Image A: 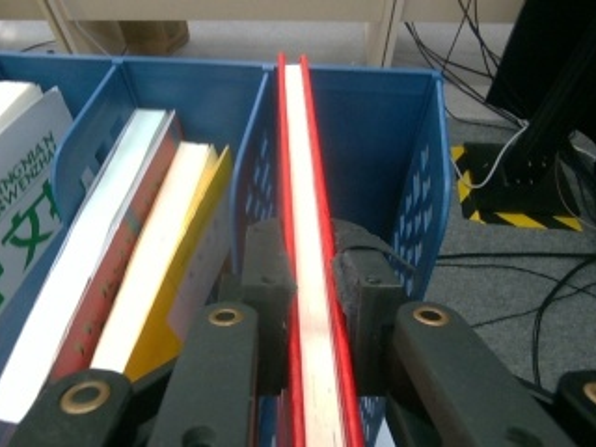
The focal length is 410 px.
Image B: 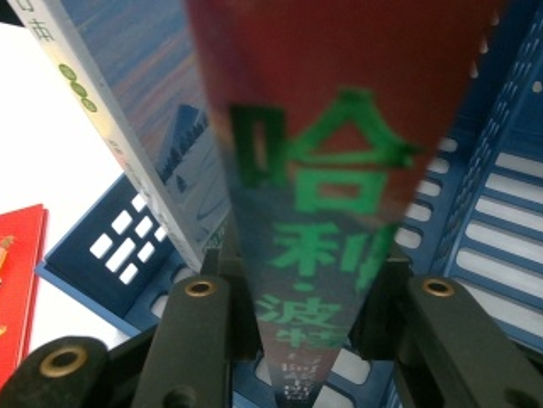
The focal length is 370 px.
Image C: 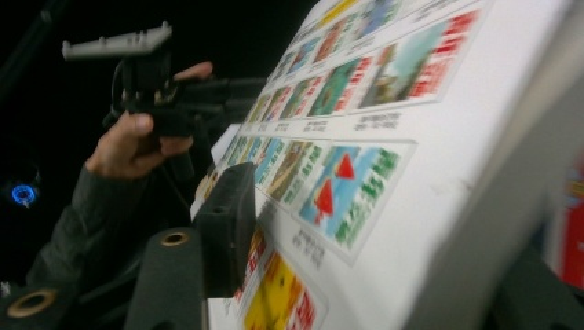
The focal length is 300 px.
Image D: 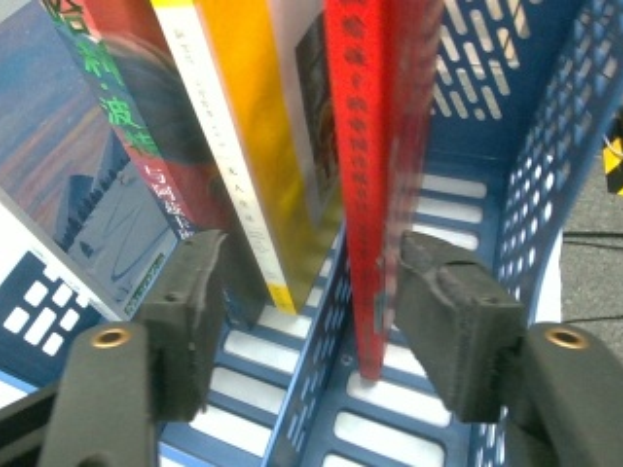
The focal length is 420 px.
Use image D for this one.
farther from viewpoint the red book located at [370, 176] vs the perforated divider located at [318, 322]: The perforated divider
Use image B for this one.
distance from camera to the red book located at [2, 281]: 0.261 metres
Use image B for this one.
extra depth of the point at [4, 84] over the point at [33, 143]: 0.070 metres
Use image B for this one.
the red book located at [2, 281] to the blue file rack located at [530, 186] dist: 0.387 metres
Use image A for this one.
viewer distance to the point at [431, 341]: 0.065 metres
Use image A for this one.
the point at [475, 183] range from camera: 1.379 metres
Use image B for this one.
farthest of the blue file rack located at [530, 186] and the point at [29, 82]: The point at [29, 82]
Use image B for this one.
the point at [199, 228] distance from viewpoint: 0.222 metres
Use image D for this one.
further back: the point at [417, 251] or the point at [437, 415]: The point at [437, 415]
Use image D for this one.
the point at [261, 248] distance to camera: 0.214 metres
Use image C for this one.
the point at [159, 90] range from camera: 0.300 metres
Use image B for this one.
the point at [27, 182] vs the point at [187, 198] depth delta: 0.128 metres
